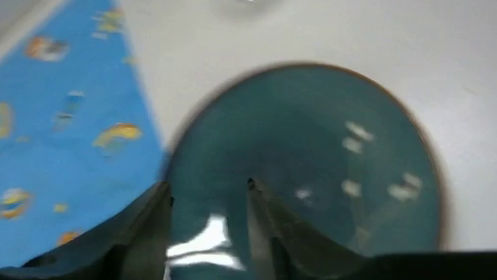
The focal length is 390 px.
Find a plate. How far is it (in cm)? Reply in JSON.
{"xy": [327, 139], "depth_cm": 27.5}
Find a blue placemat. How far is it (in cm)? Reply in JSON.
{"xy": [48, 146], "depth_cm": 44.7}
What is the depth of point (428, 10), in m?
0.285
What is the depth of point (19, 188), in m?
0.450
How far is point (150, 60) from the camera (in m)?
0.410
